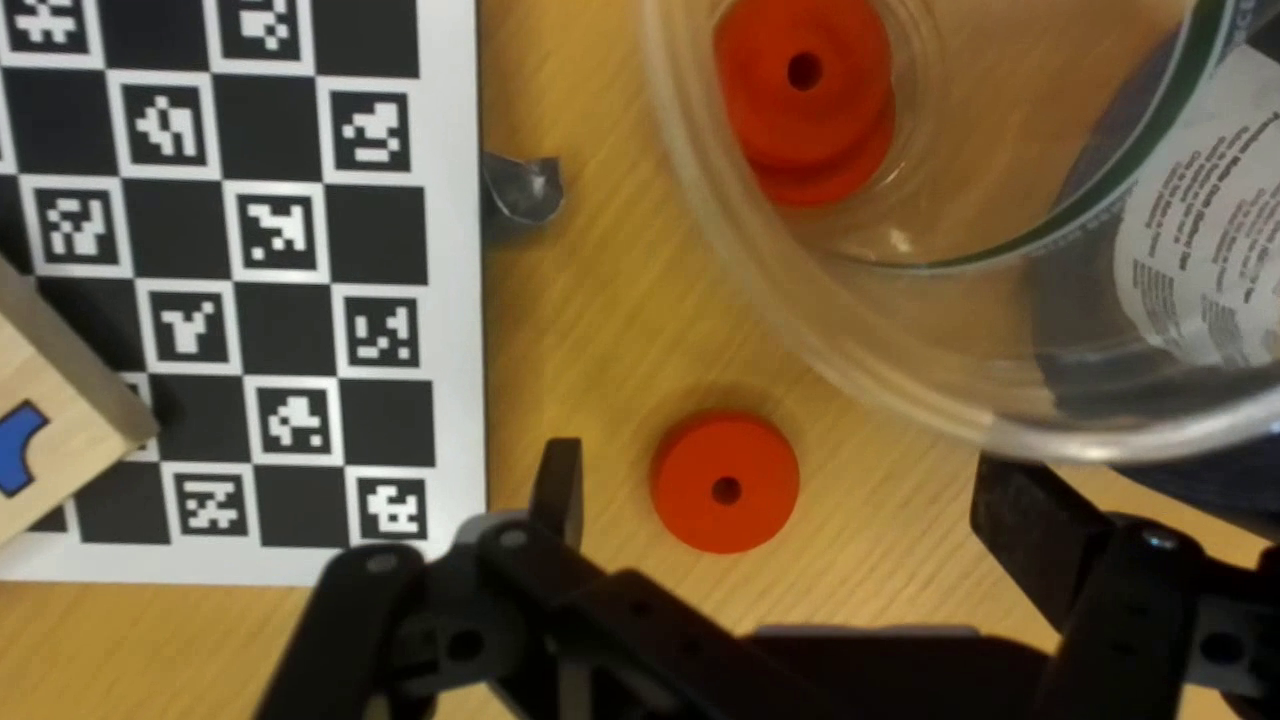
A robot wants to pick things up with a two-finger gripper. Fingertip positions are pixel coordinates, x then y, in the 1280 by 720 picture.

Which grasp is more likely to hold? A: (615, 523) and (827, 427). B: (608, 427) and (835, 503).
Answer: B

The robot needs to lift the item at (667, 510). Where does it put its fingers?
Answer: [[561, 506], [875, 456]]

